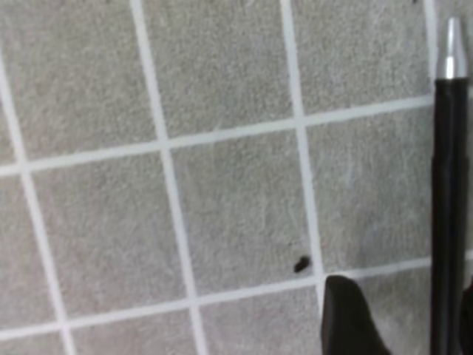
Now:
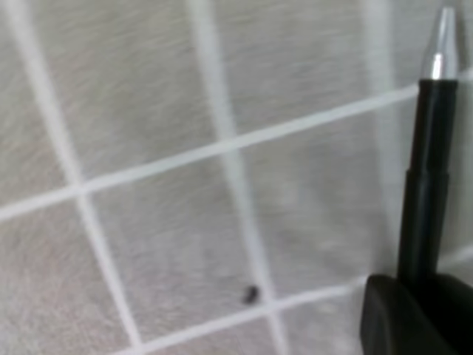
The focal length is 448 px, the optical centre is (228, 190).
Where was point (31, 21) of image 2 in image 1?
out of view
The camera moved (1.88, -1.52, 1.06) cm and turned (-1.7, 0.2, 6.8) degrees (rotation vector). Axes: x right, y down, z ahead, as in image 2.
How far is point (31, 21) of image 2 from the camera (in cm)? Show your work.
Same point in image 1: out of view, so can't triangulate
Estimated depth ≈ 10.7 cm
